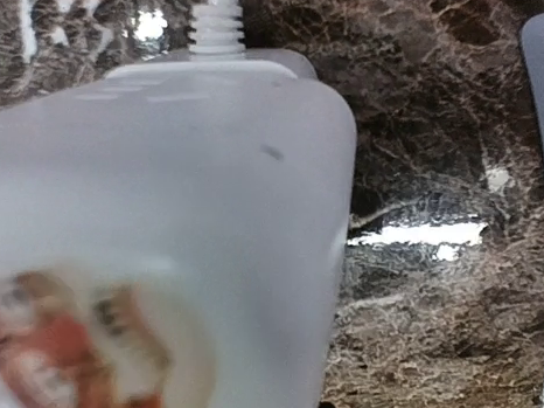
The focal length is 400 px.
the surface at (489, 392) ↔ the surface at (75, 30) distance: 20.9 cm
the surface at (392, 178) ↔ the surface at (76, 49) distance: 10.3 cm
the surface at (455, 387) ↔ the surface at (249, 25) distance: 15.6 cm
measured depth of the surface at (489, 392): 14.4 cm
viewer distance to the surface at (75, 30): 10.5 cm
